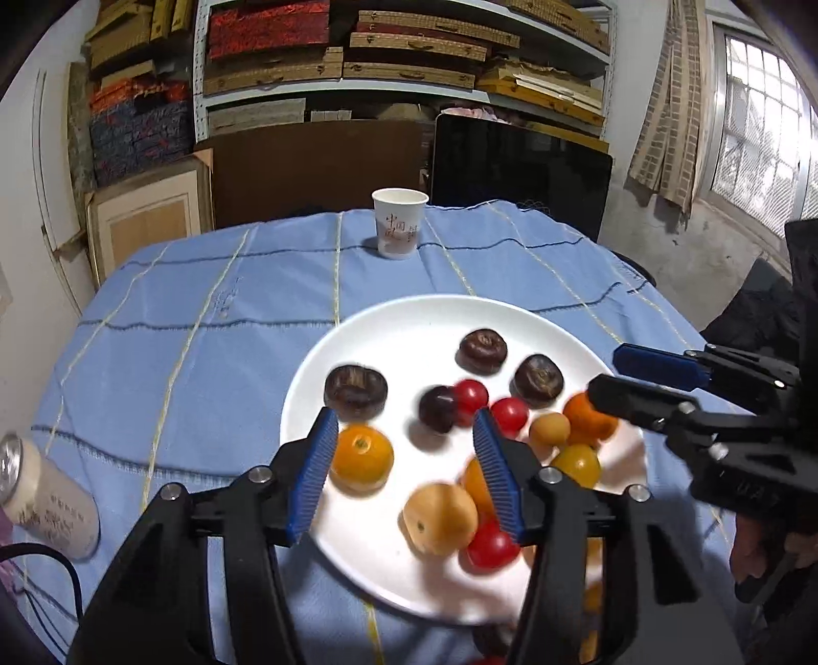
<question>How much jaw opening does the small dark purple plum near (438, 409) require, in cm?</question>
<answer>2.6</answer>
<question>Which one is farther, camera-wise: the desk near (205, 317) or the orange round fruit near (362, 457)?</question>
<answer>desk</answer>
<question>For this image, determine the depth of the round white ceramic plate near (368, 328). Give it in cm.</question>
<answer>25.0</answer>
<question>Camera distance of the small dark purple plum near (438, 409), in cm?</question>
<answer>19.6</answer>
